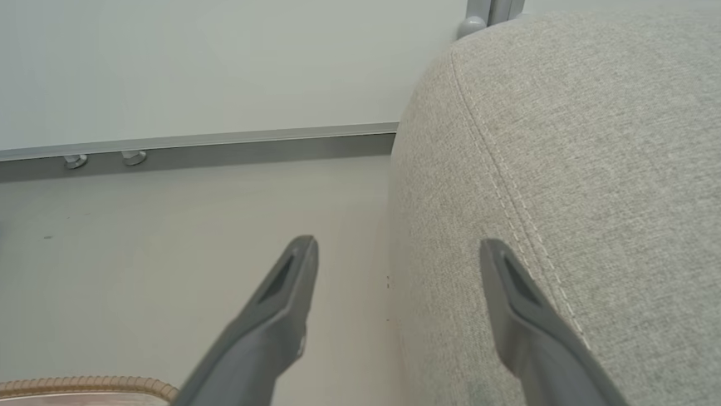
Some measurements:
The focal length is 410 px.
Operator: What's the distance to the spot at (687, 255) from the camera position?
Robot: Somewhere near 133mm.
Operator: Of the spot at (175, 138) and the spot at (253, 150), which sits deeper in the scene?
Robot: My answer is the spot at (253, 150).
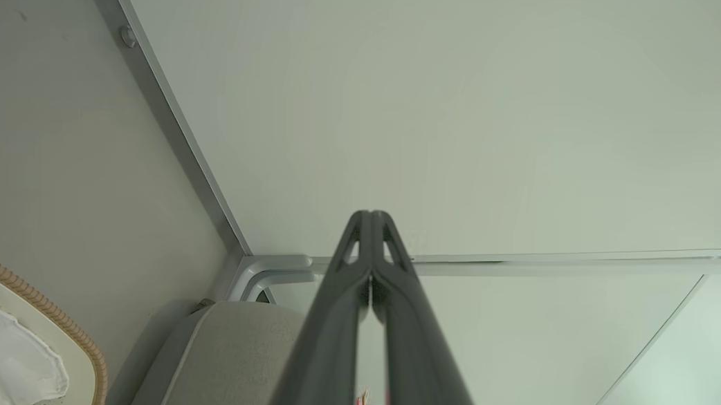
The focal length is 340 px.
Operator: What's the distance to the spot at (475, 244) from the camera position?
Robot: Somewhere near 812mm.
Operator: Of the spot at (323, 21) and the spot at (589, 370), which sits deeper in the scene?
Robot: My answer is the spot at (589, 370).
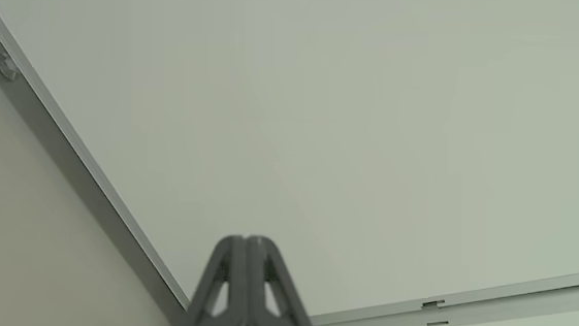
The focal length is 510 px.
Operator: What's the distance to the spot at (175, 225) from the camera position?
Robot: Somewhere near 814mm.
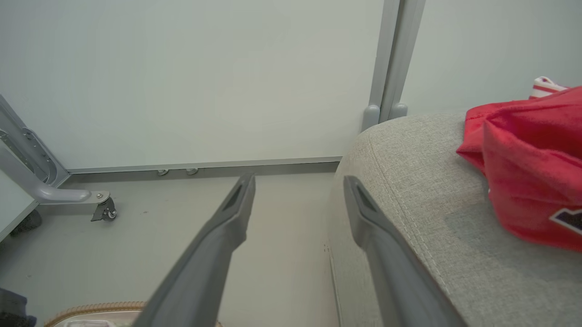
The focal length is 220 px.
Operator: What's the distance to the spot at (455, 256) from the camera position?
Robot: Somewhere near 156mm.
